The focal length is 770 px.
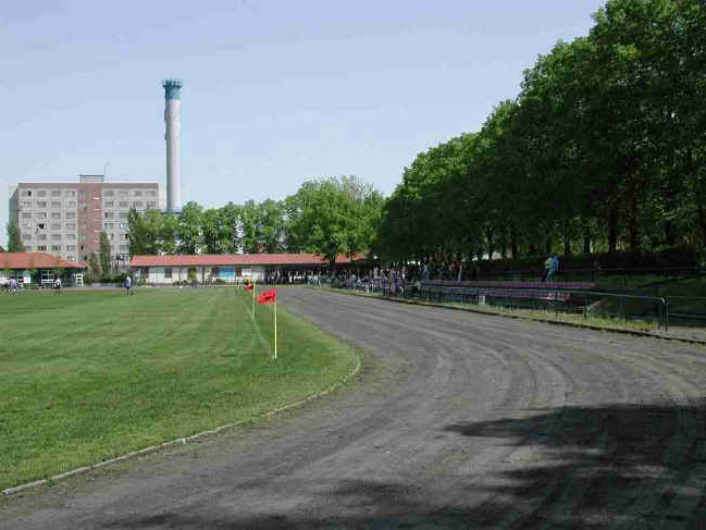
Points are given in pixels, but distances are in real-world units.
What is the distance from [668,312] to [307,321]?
14313 millimetres

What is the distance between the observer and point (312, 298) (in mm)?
57529

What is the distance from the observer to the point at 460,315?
34.3 meters

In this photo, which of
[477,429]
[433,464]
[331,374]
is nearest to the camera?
[433,464]

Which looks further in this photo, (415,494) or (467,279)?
(467,279)

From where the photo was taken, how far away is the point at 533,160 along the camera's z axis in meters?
44.2

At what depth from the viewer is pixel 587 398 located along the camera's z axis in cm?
1133

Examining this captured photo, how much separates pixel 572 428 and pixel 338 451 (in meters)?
2.89

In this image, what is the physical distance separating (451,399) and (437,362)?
16.0ft

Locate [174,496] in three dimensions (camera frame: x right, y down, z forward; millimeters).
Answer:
(-1594, 2070, 6862)

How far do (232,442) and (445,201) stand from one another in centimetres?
5632

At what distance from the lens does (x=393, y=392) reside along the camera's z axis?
41.6 feet

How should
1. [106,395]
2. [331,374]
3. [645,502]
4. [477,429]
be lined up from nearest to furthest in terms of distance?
1. [645,502]
2. [477,429]
3. [106,395]
4. [331,374]

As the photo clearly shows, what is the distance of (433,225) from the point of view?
6963 cm

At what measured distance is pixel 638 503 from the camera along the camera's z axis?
245 inches

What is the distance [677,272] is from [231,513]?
90.4 ft

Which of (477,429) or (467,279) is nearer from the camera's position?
(477,429)

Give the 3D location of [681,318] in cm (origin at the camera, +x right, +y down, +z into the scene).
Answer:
(977, 159, 2285)

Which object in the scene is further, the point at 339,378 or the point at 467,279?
the point at 467,279

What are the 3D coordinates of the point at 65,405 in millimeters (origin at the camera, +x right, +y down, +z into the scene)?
(-4351, 2126, 11638)

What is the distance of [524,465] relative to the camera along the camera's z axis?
24.7 ft

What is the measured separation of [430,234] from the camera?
73255 millimetres

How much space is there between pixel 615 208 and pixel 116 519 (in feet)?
132
